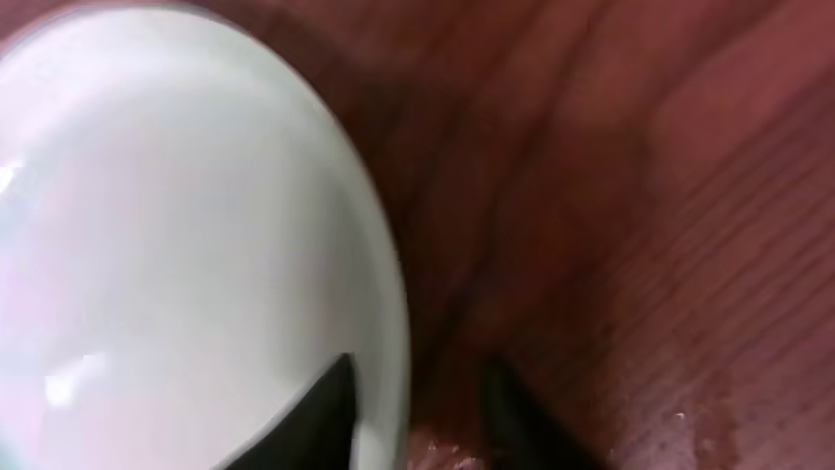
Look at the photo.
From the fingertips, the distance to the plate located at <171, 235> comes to 9.7 centimetres.
